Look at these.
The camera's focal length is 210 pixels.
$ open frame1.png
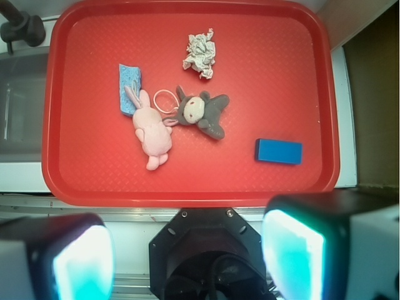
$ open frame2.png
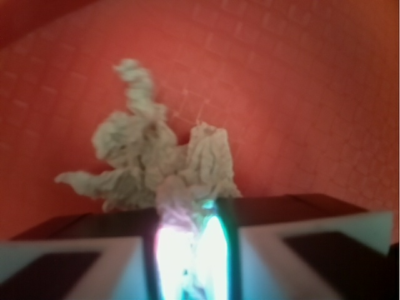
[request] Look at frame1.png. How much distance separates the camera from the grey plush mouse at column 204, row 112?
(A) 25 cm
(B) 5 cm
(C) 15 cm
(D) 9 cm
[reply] A
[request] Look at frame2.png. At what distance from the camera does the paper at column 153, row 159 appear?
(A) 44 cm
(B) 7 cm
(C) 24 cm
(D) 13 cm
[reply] B
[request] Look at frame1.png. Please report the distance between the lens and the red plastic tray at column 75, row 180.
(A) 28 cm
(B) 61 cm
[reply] A
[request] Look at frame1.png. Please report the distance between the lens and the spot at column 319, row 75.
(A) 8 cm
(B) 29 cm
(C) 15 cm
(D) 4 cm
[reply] B
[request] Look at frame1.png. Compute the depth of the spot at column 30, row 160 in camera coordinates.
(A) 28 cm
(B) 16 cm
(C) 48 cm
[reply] A
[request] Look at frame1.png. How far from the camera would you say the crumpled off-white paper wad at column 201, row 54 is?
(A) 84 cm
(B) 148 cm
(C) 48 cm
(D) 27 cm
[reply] D
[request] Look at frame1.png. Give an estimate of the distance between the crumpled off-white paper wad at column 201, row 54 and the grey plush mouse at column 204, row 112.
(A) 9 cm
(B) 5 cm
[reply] A
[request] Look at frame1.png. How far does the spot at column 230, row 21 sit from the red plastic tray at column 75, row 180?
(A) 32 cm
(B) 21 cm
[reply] A
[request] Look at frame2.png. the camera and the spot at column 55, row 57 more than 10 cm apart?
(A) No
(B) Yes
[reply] A
